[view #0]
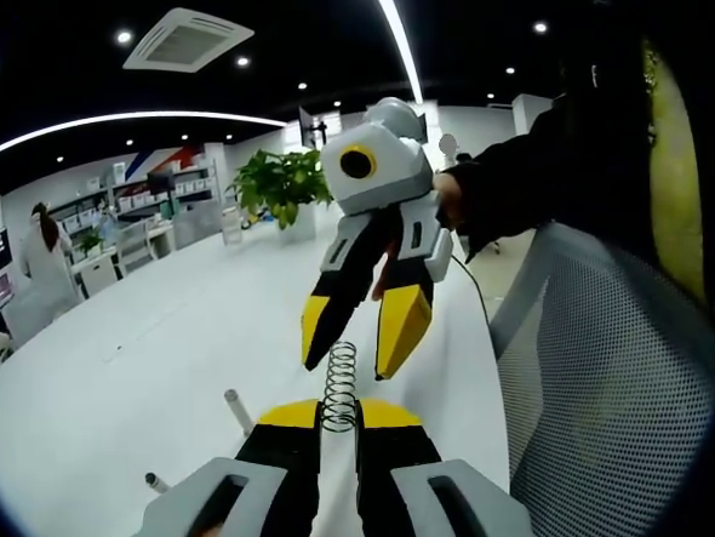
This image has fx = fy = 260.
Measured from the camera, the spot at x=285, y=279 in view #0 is 21.4 in away.
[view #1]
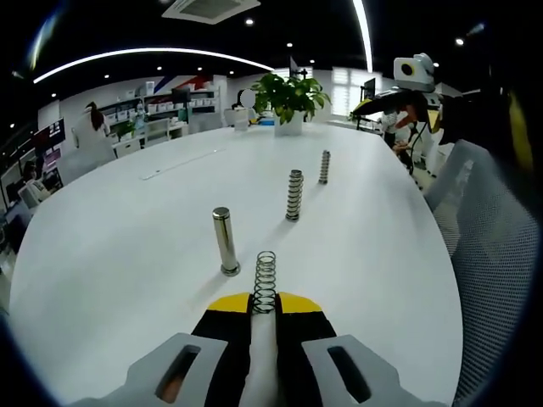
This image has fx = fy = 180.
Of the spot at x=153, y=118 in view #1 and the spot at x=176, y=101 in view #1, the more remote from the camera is the spot at x=153, y=118 in view #1.
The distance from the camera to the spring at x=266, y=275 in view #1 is 5.4 in.
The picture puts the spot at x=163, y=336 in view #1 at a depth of 3.4 in.
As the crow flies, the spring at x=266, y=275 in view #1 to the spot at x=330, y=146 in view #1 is 24.3 in.
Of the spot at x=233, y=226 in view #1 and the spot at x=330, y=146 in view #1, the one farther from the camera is the spot at x=330, y=146 in view #1.
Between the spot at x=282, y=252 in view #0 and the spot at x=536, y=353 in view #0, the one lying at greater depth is the spot at x=282, y=252 in view #0.
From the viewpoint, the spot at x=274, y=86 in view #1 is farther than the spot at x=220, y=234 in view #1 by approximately 21.8 in.
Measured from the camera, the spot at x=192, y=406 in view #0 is 8.3 in away.
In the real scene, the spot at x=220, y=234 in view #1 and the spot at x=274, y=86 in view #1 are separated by 31.8 in, point to point.
